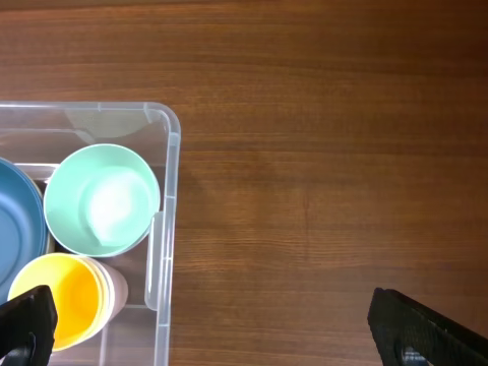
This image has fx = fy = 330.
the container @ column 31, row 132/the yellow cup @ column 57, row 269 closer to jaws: The yellow cup
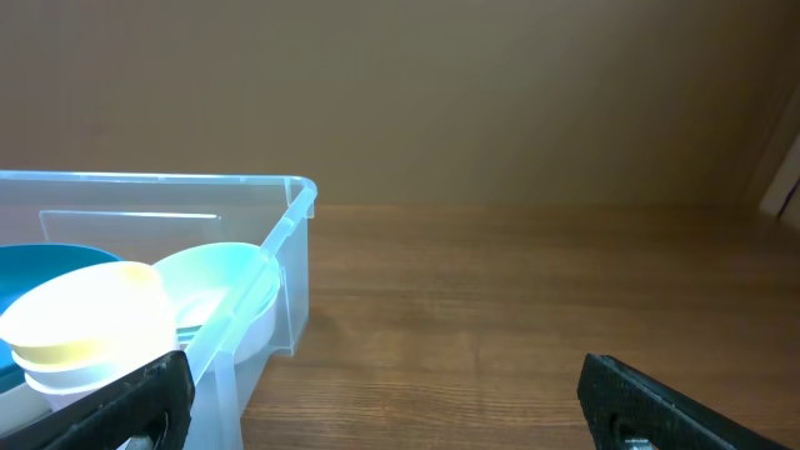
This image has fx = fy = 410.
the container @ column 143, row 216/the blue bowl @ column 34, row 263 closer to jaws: The container
